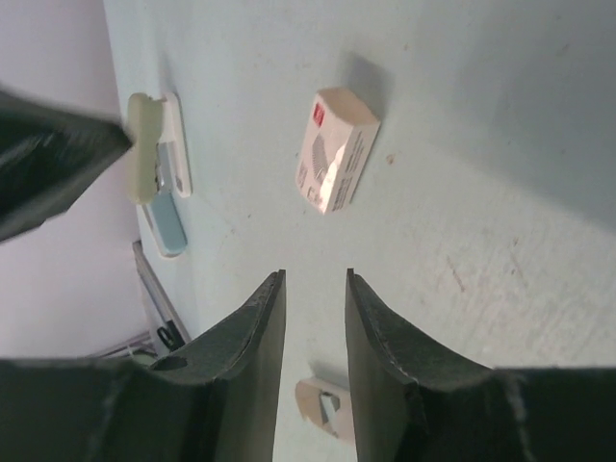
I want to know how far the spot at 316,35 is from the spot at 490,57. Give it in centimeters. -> 9.8 centimeters
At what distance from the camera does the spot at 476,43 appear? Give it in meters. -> 0.137 meters
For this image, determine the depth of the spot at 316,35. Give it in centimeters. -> 20.4 centimeters
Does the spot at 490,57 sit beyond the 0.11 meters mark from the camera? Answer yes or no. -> Yes
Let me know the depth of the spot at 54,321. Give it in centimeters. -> 85.0 centimeters
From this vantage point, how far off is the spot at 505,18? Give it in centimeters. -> 12.7 centimeters
